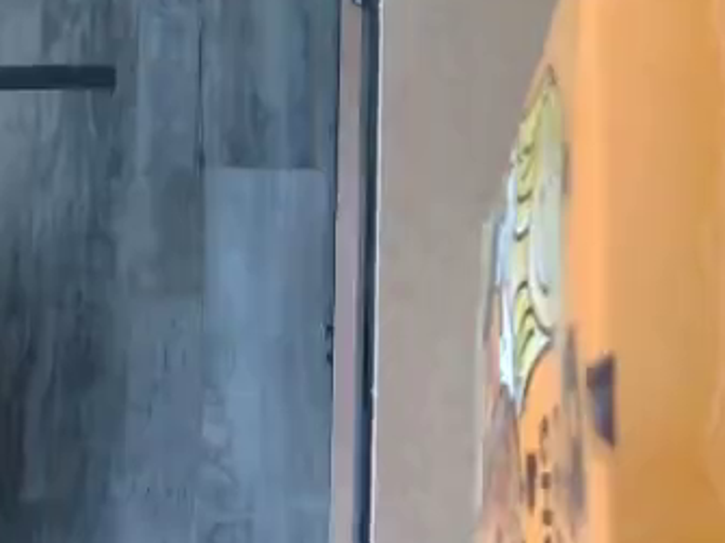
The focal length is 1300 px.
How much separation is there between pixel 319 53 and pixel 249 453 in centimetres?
31.7

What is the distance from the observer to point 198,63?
3.378ft

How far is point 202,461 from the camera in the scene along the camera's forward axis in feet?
3.19

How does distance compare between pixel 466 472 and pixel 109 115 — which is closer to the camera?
pixel 466 472

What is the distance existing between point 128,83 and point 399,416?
31.75 inches

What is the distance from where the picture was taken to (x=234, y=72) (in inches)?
40.52

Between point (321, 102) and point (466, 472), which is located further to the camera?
point (321, 102)

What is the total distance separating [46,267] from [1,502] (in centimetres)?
17.3

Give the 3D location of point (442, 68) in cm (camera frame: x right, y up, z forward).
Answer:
(1.7, 4.3, 27.4)

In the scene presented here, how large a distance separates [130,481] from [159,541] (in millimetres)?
48

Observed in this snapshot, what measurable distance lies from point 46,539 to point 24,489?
0.04 m

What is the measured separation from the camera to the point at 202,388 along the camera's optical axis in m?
0.98

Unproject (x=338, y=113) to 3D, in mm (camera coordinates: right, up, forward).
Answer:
(-18, 116, 956)

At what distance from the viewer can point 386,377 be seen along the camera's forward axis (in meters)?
0.26

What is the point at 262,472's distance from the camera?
0.97 meters

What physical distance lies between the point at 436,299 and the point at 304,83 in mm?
784

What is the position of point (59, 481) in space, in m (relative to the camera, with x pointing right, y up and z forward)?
(-0.217, -0.150, 0.968)

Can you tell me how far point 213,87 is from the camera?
102.6cm

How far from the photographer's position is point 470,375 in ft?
0.86

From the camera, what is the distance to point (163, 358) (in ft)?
3.23

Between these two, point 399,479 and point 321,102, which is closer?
point 399,479
